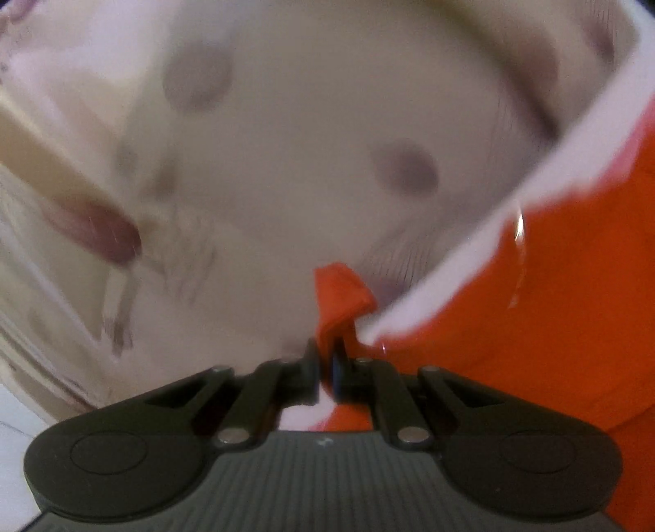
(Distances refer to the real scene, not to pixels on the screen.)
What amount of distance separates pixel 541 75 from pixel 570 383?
0.25 meters

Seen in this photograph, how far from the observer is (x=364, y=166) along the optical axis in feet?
0.91

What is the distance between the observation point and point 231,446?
51 millimetres

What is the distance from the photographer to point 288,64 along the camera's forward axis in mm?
221

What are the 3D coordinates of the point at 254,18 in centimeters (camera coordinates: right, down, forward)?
(-6.0, -22.1, 19.3)

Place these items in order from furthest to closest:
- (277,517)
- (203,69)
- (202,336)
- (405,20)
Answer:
(202,336)
(203,69)
(405,20)
(277,517)

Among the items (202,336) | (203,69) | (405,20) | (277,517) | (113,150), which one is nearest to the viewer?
(277,517)

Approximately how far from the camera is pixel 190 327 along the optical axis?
16.64 inches

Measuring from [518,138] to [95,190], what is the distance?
0.46m

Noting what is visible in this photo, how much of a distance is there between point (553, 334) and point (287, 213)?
0.864 feet

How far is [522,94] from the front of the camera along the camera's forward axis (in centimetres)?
20.7

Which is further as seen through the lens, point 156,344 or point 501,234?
point 156,344

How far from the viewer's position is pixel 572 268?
156mm

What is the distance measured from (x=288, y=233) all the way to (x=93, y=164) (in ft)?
0.83

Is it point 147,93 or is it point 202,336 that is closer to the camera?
point 147,93

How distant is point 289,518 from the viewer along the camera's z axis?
0.04m

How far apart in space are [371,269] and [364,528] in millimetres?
317

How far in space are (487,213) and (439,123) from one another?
112 mm

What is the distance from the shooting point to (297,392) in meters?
0.08

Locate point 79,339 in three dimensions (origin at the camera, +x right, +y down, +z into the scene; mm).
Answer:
(-487, 137, 448)

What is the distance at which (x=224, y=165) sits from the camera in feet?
0.92

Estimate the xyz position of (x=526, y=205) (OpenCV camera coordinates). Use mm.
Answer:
(191, -61, 236)

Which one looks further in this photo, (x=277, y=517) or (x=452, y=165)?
(x=452, y=165)
